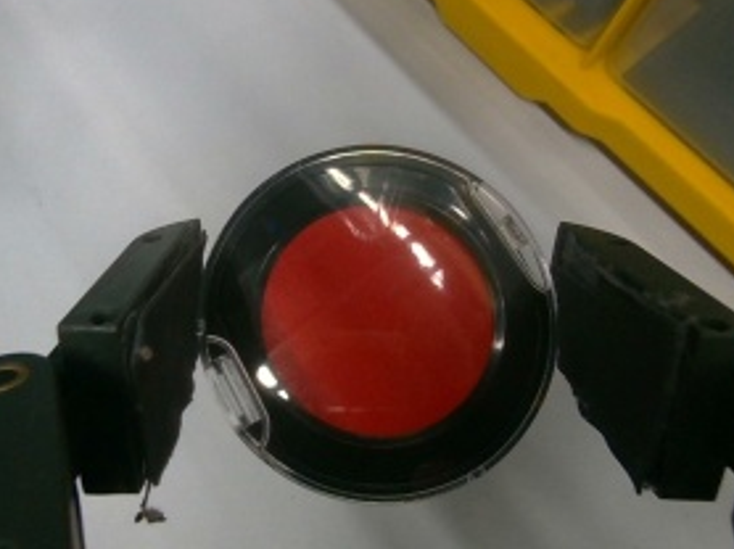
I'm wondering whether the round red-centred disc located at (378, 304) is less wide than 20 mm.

Nope

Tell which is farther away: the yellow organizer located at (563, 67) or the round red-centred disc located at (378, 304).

The yellow organizer

